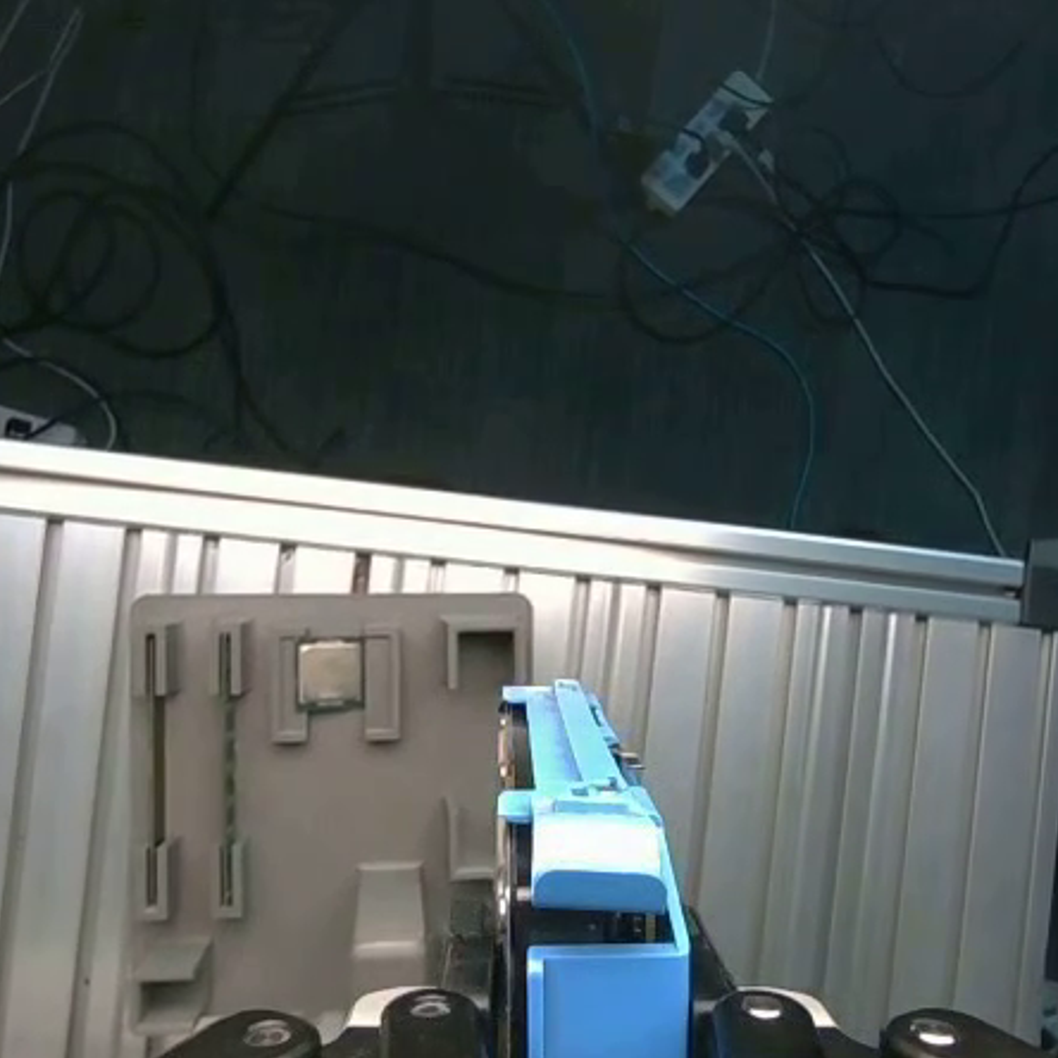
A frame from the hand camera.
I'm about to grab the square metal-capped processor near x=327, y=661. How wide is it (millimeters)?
approx. 31 millimeters
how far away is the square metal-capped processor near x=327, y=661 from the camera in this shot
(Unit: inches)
approx. 19.1 inches
